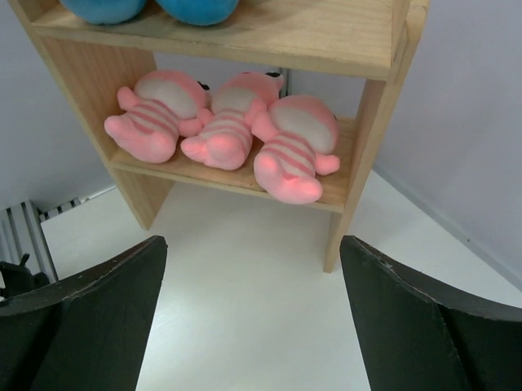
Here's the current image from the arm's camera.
Prompt: The pink-and-white striped plush animal at (165, 106): still ahead of the fingertips after they advance 7 inches in the direction they face?
Response: Yes.

Prompt: Does the pink toy at (222, 146) lie left or right of the jaws?
Response: Left.

Prompt: In the direction the gripper is pointing, how far off is the pink toy at (222, 146)?
Response: 9.5 inches.

Prompt: Give the horizontal offset in the image from the fingertips to the pink-and-white striped plush animal at (165, 106).
Response: Left: 5.5 inches.

Prompt: how far from the pink leg at (155, 147) are the gripper tips right now
Response: 13.5 inches.

